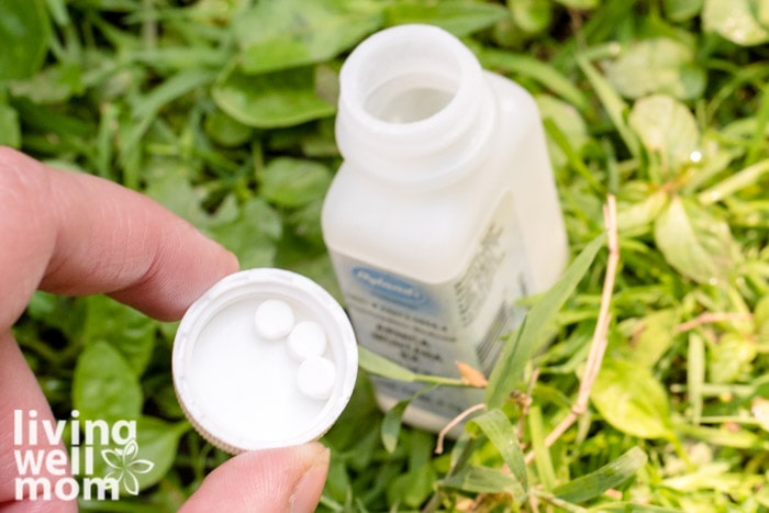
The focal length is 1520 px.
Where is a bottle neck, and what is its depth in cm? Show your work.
Pixel: (414, 108)
Opposite edges: (386, 30), (442, 185)
Size in the image = sqrt((442 - 386)^2 + (185 - 30)^2) = 165 px
Actual size ≈ 2.7 cm
Depth = focal length * actual size / size in the image = 1520 * 2.7 / 165 = 24.9 cm
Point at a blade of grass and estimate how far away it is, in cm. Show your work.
Pixel: (536, 327)
Opposite edges: (486, 402), (602, 233)
Size in the image = sqrt((602 - 486)^2 + (402 - 233)^2) = 205 px
Actual size ≈ 3.5 cm
Depth = focal length * actual size / size in the image = 1520 * 3.5 / 205 = 26.0 cm
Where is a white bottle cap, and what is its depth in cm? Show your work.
Pixel: (263, 361)
Opposite edges: (192, 423), (333, 300)
Size in the image = sqrt((333 - 192)^2 + (423 - 300)^2) = 187 px
Actual size ≈ 2.9 cm
Depth = focal length * actual size / size in the image = 1520 * 2.9 / 187 = 23.6 cm
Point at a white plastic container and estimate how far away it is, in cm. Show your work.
Pixel: (437, 210)
Opposite edges: (427, 25), (447, 421)
Size in the image = sqrt((447 - 427)^2 + (421 - 25)^2) = 397 px
Actual size ≈ 6.8 cm
Depth = focal length * actual size / size in the image = 1520 * 6.8 / 397 = 26.0 cm
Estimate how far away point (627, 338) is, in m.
0.298
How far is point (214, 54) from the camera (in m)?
0.328
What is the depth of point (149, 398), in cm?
31.3
